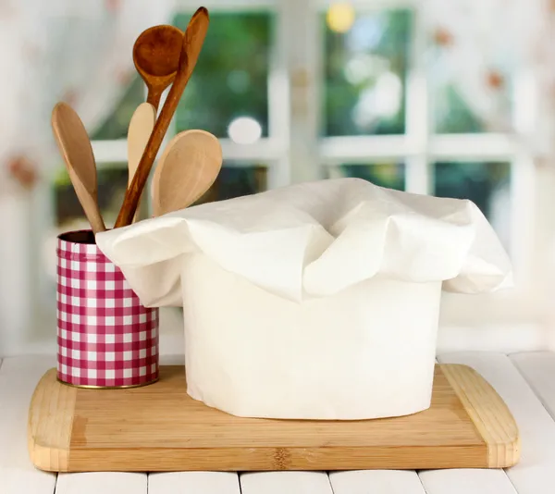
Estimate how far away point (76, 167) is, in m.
1.46
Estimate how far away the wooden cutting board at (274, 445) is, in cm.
134.4
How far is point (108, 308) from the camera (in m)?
1.46
